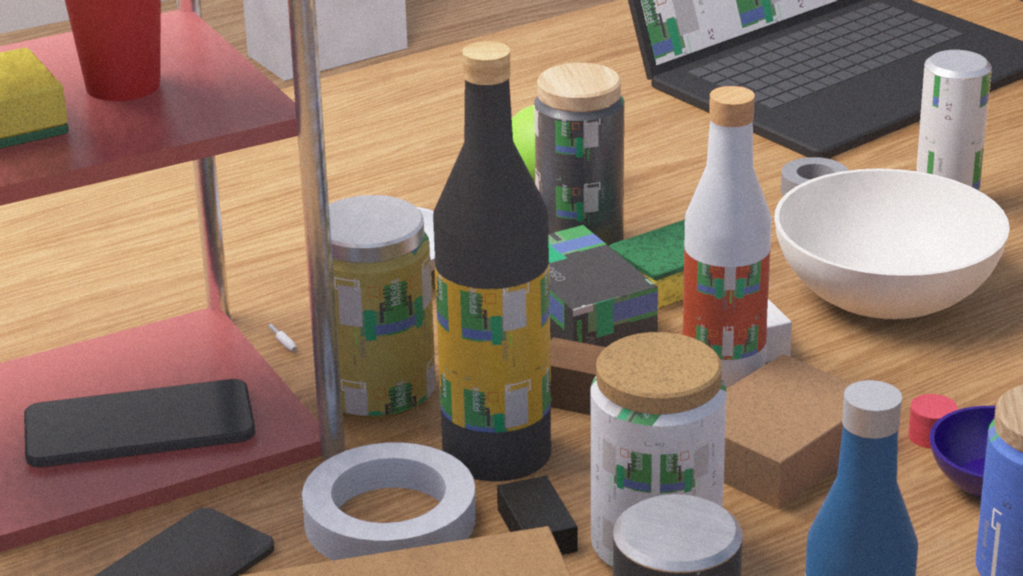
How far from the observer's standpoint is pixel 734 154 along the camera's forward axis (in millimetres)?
1495

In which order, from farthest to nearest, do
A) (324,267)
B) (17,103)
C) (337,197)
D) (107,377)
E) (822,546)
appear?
(337,197)
(107,377)
(324,267)
(17,103)
(822,546)

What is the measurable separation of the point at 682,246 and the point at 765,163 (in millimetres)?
232

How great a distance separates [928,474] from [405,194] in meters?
0.58

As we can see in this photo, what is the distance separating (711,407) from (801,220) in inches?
16.78

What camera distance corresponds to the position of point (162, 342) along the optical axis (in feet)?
5.41

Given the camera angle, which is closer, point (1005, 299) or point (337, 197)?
point (1005, 299)

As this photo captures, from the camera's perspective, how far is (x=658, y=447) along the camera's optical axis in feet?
4.41

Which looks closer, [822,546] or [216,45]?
[822,546]

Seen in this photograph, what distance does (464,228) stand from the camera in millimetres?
1413

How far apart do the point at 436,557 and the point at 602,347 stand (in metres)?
0.30

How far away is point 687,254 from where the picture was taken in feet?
5.05

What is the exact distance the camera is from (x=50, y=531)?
145.2 cm

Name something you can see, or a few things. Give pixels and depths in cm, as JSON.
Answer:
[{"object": "jar", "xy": [581, 149], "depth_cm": 170.5}, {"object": "block", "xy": [537, 510], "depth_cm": 143.3}]

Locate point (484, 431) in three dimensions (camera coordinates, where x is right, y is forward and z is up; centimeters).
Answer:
(-1.8, 148.1, -9.7)

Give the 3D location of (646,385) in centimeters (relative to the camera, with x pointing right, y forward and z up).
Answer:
(8.3, 134.0, -5.9)

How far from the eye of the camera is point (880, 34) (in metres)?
2.14

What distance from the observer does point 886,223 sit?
5.796ft
